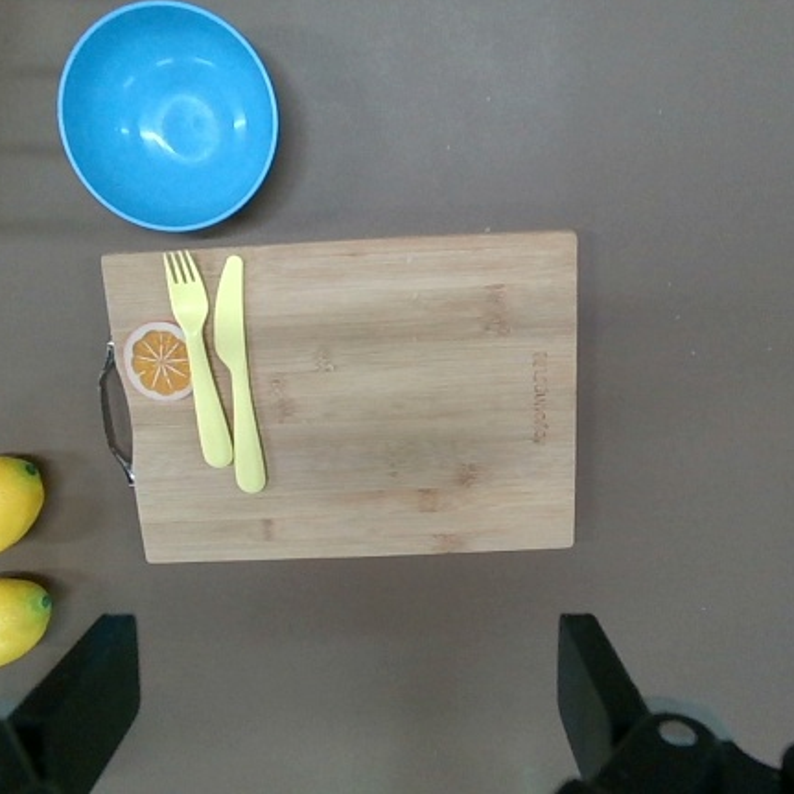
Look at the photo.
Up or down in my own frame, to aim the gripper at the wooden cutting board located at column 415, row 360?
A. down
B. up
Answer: B
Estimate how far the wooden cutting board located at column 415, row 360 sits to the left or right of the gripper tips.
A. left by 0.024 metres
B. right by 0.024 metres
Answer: B
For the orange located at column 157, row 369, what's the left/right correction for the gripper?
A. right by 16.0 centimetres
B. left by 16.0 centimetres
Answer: B
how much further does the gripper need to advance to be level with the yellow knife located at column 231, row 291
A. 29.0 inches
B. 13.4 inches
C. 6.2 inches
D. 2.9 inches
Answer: B
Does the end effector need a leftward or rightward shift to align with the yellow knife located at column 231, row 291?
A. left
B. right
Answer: A
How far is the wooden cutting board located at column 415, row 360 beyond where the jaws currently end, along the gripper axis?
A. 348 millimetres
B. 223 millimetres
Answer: A
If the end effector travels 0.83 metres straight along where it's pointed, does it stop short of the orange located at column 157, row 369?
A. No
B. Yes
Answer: A
